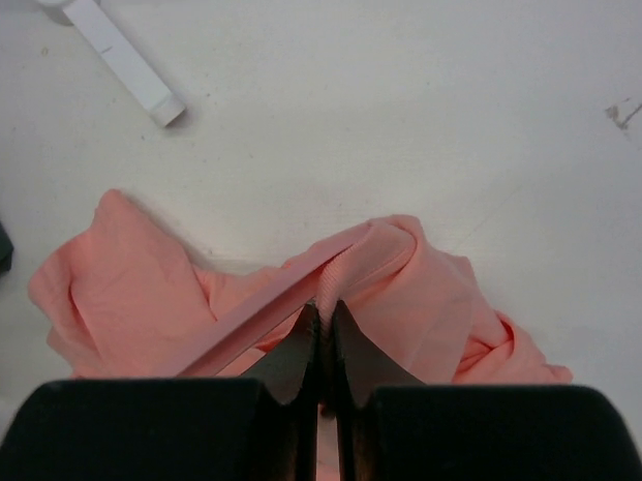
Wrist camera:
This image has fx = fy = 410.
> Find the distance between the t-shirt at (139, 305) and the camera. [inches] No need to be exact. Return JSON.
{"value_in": 13}
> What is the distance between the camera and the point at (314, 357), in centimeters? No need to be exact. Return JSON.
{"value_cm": 9}
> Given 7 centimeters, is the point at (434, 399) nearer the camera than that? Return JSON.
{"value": true}
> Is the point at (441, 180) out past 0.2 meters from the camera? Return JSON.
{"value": true}
